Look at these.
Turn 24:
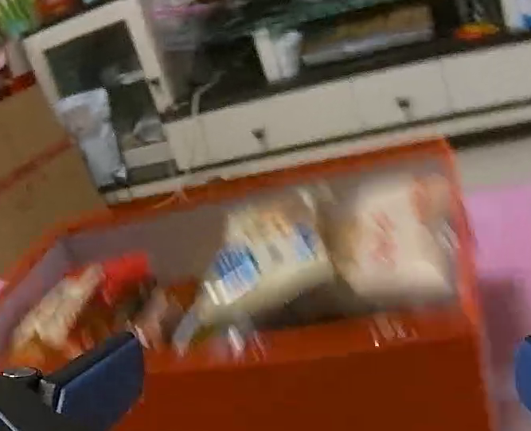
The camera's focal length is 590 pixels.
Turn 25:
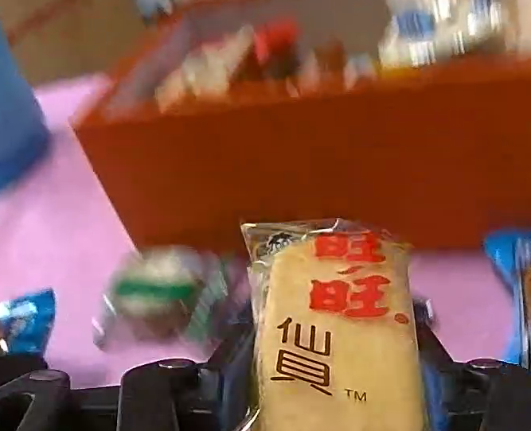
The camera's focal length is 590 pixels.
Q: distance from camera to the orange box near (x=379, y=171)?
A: roughly 26.7 cm
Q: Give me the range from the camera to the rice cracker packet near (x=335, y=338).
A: roughly 12.1 cm
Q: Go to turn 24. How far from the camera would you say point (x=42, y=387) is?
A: roughly 9.8 cm
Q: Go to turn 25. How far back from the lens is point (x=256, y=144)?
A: roughly 27.4 cm
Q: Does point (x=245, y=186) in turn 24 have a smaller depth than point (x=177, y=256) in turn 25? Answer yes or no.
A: no
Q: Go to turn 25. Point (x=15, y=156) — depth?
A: roughly 50.5 cm
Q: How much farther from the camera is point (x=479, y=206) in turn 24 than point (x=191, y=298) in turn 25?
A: 15.7 cm
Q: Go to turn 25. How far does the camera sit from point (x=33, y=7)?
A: roughly 144.6 cm
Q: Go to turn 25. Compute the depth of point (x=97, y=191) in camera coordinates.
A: roughly 45.2 cm
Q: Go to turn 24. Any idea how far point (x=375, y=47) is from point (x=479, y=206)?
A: roughly 116.9 cm
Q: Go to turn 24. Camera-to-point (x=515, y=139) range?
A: roughly 147.7 cm
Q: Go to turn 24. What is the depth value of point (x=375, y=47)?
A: roughly 153.3 cm
